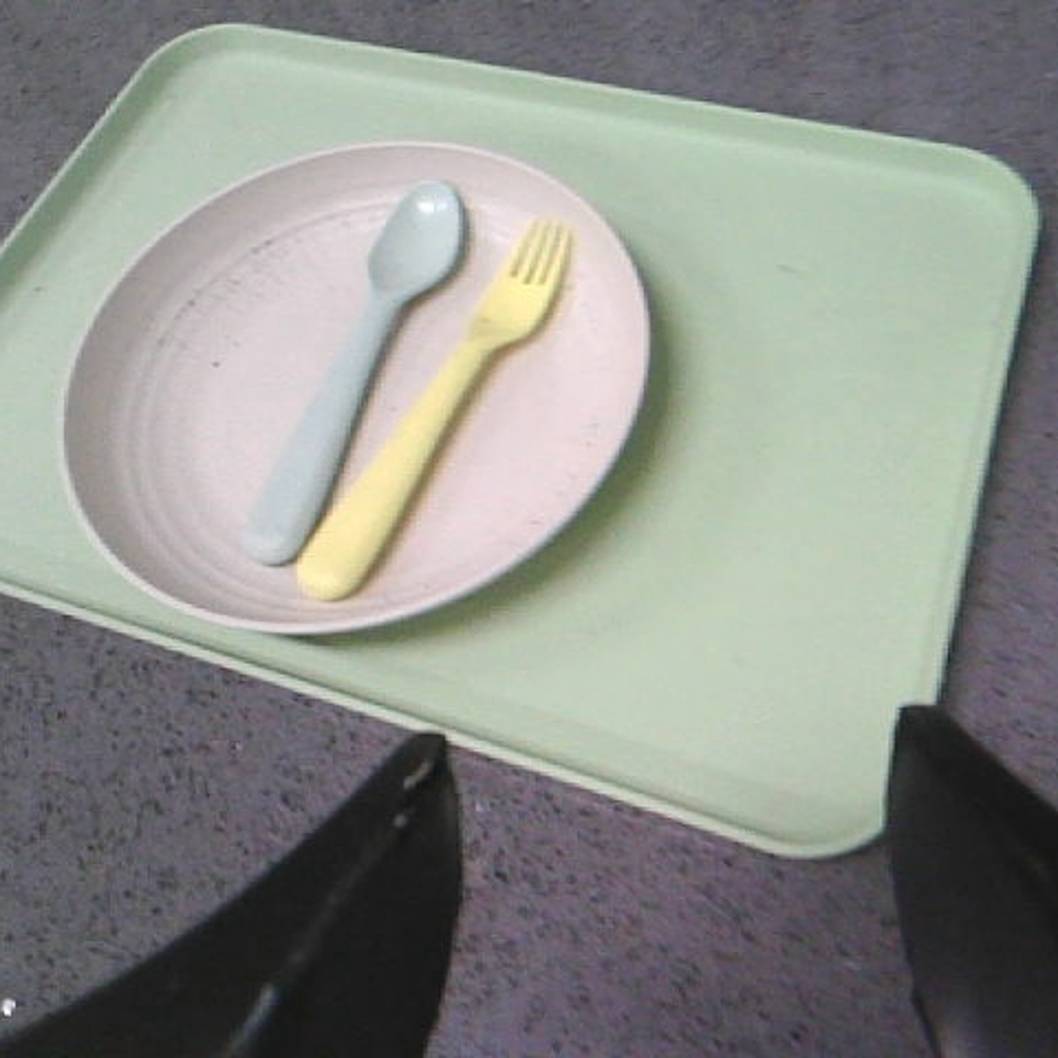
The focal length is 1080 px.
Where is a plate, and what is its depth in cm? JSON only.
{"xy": [210, 342], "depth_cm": 41.2}
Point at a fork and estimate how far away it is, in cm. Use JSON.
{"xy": [351, 534], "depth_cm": 35.5}
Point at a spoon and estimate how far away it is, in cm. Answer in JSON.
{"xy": [415, 252], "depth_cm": 42.2}
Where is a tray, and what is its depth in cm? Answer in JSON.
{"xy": [704, 660], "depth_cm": 33.1}
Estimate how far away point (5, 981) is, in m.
0.305
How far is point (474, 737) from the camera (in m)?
0.324
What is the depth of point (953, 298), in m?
0.392
